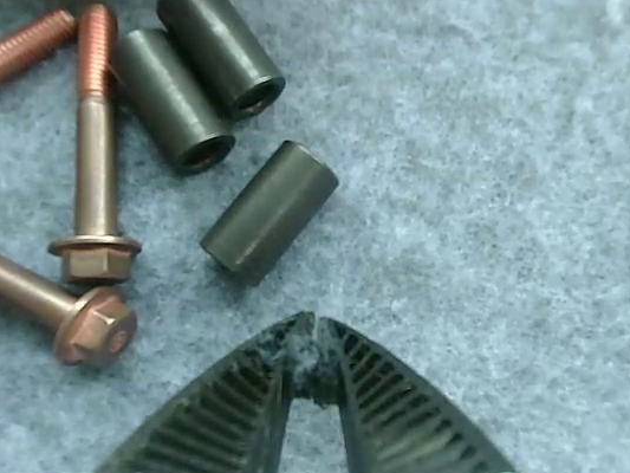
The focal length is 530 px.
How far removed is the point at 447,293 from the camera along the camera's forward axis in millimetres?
137

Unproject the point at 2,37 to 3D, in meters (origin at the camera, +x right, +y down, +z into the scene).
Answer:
(-0.082, -0.053, 0.146)

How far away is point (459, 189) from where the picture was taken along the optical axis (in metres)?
0.141

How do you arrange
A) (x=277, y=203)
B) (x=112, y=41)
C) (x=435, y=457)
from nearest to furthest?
(x=435, y=457) → (x=277, y=203) → (x=112, y=41)

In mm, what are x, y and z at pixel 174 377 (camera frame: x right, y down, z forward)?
(-35, 35, 138)

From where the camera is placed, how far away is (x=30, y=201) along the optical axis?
0.477 ft

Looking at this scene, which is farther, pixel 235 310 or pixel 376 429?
pixel 235 310

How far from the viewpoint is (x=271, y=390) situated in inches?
4.01

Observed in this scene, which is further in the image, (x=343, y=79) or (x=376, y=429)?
(x=343, y=79)

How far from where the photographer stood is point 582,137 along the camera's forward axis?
0.141 meters

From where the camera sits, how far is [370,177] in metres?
0.142

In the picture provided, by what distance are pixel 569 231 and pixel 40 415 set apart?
143 mm

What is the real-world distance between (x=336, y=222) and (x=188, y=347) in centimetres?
4.9

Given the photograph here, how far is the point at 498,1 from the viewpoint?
147 mm

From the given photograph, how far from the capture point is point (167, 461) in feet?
0.274

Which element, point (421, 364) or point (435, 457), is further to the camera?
point (421, 364)

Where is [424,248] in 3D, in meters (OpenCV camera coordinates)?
(0.029, 0.003, 0.139)

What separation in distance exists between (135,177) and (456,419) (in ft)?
0.333

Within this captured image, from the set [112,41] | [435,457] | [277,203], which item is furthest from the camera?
[112,41]

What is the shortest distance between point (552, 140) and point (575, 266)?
35mm

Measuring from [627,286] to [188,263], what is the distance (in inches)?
4.53

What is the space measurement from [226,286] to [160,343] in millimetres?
21

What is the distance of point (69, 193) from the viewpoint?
0.477ft
